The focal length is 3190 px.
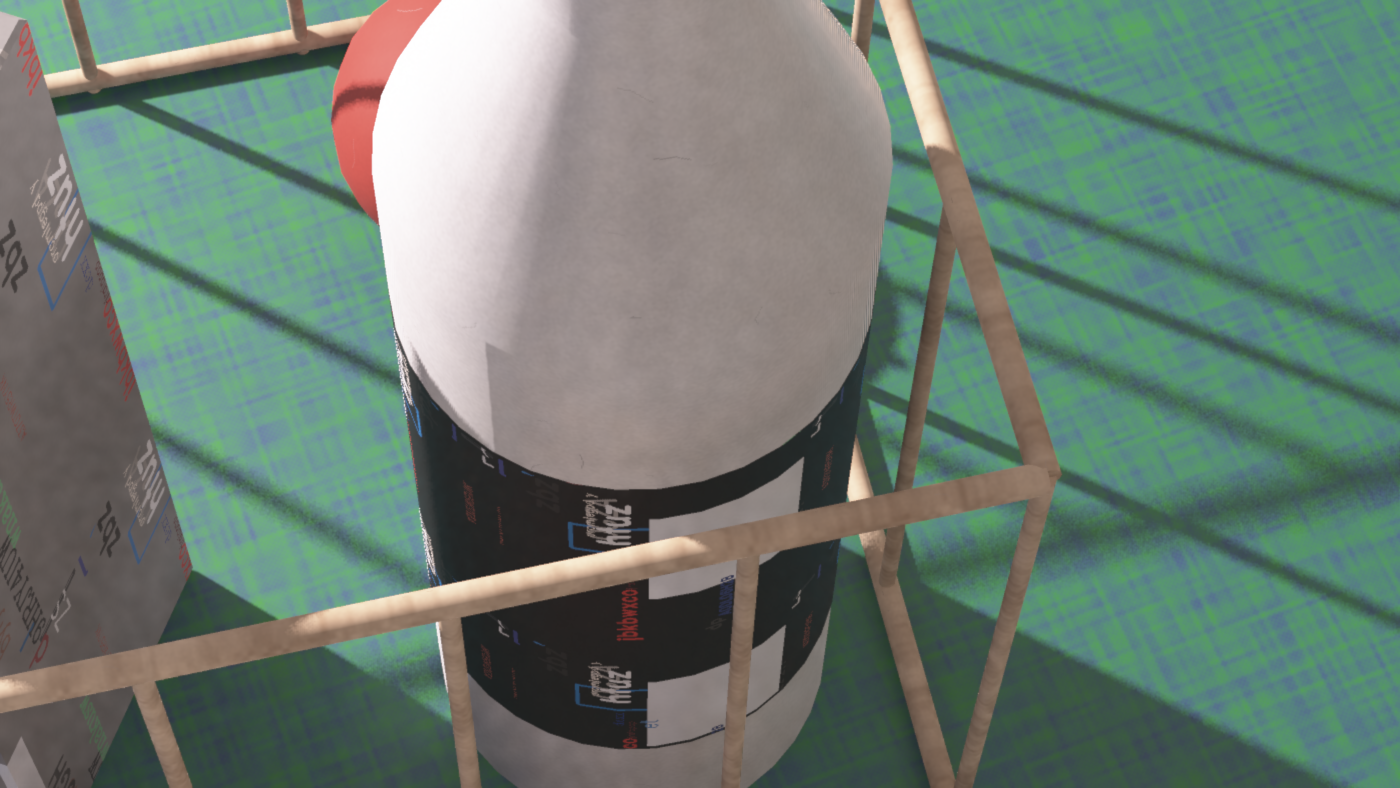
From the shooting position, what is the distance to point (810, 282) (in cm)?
45.0

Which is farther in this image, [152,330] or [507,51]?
[152,330]

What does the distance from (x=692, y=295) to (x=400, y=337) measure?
67 mm

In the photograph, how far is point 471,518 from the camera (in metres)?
0.513

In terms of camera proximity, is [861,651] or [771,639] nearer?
[771,639]

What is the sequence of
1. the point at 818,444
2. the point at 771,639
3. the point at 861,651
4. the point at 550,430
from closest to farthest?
1. the point at 550,430
2. the point at 818,444
3. the point at 771,639
4. the point at 861,651

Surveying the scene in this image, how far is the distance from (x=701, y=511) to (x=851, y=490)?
15.4 centimetres

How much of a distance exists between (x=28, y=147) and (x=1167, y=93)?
29.5 cm

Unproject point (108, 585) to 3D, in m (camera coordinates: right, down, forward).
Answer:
(-0.108, 0.035, 0.585)

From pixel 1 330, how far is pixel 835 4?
26.2cm

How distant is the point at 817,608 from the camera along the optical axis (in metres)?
0.570

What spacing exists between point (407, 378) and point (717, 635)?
0.076 meters

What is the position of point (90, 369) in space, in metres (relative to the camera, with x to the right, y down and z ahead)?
(-0.103, -0.004, 0.538)

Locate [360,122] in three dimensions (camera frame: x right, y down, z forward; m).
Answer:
(-0.067, -0.054, 0.633)

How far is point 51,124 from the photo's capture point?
0.484 meters

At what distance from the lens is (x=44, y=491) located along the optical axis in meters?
0.534

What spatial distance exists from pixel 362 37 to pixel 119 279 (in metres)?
0.076

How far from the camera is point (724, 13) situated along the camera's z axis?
16.37 inches

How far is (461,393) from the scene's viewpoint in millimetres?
473

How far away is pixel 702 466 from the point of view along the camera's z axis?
0.477 metres

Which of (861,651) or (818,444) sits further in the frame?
(861,651)

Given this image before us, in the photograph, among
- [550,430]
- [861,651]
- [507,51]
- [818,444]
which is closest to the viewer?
[507,51]

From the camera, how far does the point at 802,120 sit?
437 mm
